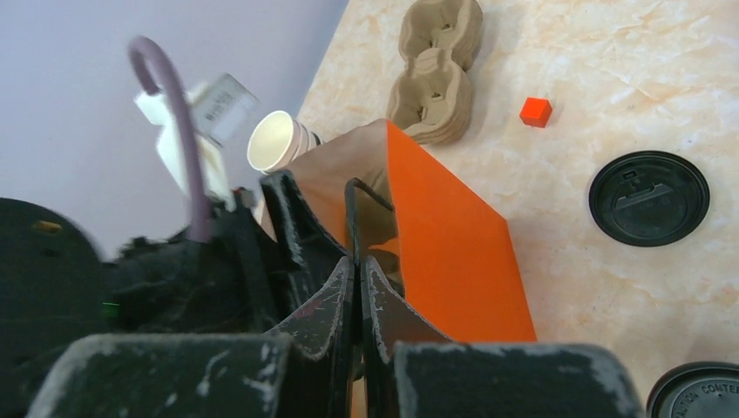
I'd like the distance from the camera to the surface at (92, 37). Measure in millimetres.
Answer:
approx. 539 millimetres
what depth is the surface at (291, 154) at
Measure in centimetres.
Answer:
approx. 49.7 centimetres
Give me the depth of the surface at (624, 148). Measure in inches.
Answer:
approx. 15.6 inches
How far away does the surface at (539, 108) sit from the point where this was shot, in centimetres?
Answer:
approx. 43.7 centimetres
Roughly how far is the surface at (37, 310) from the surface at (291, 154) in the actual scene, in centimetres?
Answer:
approx. 41.7 centimetres
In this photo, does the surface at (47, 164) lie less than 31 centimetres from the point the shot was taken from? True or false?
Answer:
false
